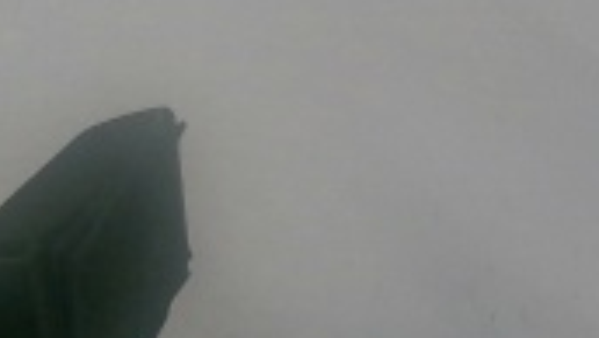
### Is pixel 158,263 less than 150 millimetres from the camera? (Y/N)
Y

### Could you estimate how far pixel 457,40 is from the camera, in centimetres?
about 24 centimetres

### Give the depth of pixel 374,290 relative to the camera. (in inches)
about 7 inches

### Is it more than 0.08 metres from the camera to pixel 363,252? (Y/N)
Y

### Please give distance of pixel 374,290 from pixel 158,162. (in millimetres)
about 104 millimetres

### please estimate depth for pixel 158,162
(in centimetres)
about 9 centimetres

